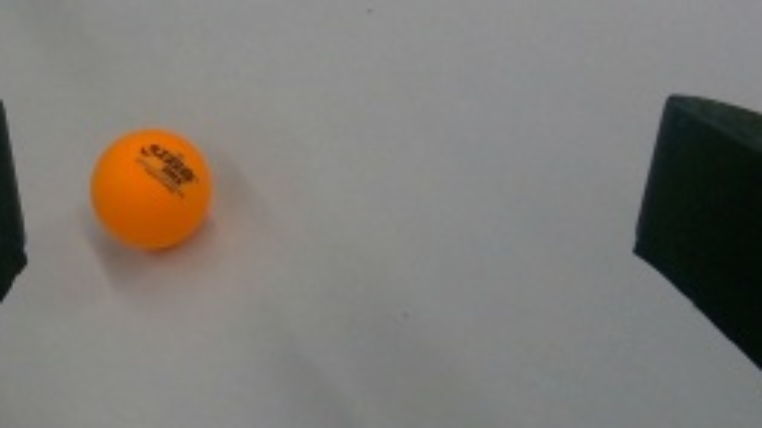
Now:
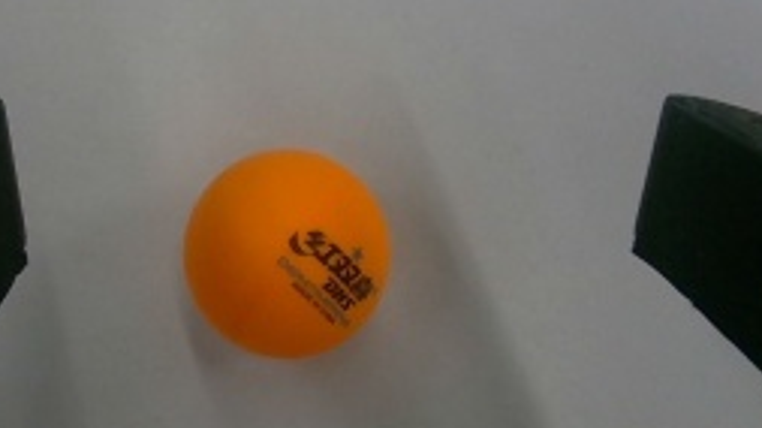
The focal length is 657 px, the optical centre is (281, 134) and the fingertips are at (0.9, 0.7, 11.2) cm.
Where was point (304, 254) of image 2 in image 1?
[150, 155]
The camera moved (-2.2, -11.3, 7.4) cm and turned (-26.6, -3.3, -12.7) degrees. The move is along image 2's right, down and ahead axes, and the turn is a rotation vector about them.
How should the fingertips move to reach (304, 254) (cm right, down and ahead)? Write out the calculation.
Match in image 1: (150, 155)
Lens distortion: small
Corrected for the turn = (150, 155) rotated by (26.6, 3.3, 12.7) degrees = (212, -195)
Parallax in y = -195 - 254 = -449 px
Pixels from centre = -195 - 134 = -329 px
Depth = (focal length * move down - pixels from centre * move ahead) / parallax = (657 * (-11.3) - (-329) * 7.4) / (-449) = (-7424.1 - (-2434.6)) / (-449) = -4989.5 / (-449) = 11.1 cm
Right of the camera = (x - centre x) * depth / focal length = (304 - 281) * 11.1 / 657 = 0.4 cm
Down from the camera = (y - centre y) * depth / focal length = (254 - 134) * 11.1 / 657 = 2.0 cm
From the fingertips = (right, down, depth) - fingertips = (0.4, 2.0, 11.1) - (0.9, 0.7, 11.2) = (-0.5, 1.3, -0.1) cm
Would the fingertips close on that exact spot? maybe
